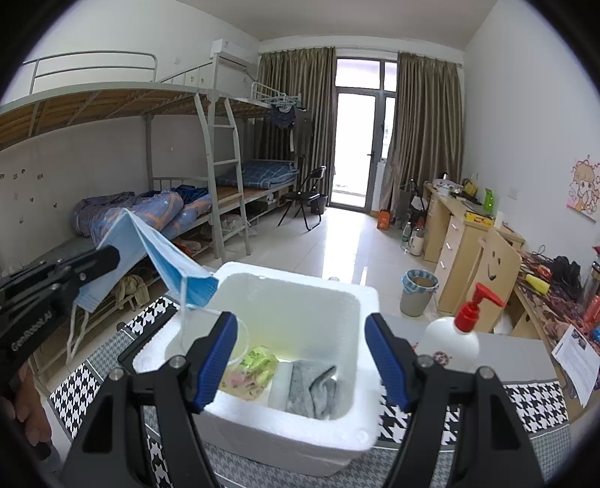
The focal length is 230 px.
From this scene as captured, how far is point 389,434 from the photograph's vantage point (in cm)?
21.5

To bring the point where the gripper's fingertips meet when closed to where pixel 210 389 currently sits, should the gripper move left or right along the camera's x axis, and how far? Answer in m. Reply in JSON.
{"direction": "left", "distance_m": 0.034}

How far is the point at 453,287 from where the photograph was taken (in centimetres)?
138.7

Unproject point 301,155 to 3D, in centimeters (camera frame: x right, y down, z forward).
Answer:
(1.9, -151.5, 325.5)

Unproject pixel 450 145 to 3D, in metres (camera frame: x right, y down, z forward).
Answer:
(2.169, -1.594, 2.520)

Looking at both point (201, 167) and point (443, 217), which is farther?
point (201, 167)

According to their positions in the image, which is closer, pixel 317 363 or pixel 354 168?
pixel 317 363

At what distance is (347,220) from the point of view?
324.0 cm

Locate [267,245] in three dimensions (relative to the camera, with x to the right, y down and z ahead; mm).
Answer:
(-342, -109, 2351)

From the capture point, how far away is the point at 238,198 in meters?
1.938

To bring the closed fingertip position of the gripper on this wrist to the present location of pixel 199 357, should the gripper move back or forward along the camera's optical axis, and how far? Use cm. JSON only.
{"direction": "back", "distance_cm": 5.3}

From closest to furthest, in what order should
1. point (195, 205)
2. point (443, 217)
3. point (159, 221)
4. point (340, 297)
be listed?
point (340, 297) → point (159, 221) → point (195, 205) → point (443, 217)

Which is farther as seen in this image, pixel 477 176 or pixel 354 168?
pixel 354 168

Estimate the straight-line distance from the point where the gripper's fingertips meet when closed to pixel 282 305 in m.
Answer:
0.118

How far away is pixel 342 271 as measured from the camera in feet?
6.550

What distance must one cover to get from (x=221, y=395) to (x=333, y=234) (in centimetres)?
268.1

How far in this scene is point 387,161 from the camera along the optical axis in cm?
304.1

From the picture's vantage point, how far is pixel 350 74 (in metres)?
2.744

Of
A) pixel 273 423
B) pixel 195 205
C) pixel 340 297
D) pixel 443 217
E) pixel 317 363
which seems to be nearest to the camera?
pixel 273 423

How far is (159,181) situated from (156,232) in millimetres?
2599

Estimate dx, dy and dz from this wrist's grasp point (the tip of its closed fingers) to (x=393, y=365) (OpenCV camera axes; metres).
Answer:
(0.035, 0.006, -0.053)

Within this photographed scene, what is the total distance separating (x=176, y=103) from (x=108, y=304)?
1746mm

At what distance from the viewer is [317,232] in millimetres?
2735

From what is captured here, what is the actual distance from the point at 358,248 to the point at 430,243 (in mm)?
794

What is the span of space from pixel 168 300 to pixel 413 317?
155.4 centimetres

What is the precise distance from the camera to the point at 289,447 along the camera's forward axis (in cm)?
10.8

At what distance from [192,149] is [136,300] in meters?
2.083
